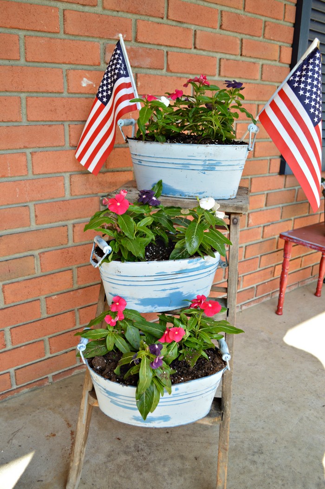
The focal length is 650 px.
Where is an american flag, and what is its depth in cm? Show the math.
Position in the image: (300, 124)
Endpoints: (303, 59), (313, 211)
Size in the image = √((313 − 303)² + (211 − 59)²) = 152 px
Actual size ≈ 34.5 cm
Depth = focal length × actual size ÷ size in the image = 650 × 34.5 ÷ 152 = 147.5 cm
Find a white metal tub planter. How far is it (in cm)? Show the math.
Position in the image: (157, 362)
Endpoints: (91, 372), (227, 352)
Size in the image = √((227 − 91)² + (372 − 352)²) = 137 px
Actual size ≈ 27.7 cm
Depth = focal length × actual size ÷ size in the image = 650 × 27.7 ÷ 137 = 131.4 cm
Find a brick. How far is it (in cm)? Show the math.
Position in the image: (62, 51)
Endpoints: (25, 48), (99, 54)
Size in the image = √((99 − 25)² + (54 − 48)²) = 74 px
Actual size ≈ 18.3 cm
Depth = focal length × actual size ÷ size in the image = 650 × 18.3 ÷ 74 = 160.7 cm
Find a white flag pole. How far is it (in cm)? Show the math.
Position in the image: (304, 55)
Endpoints: (240, 140), (317, 39)
Size in the image = √((317 − 240)² + (140 − 39)²) = 127 px
Actual size ≈ 28.5 cm
Depth = focal length × actual size ÷ size in the image = 650 × 28.5 ÷ 127 = 145.9 cm
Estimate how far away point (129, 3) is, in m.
1.686
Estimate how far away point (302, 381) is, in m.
1.856
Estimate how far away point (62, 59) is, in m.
1.613
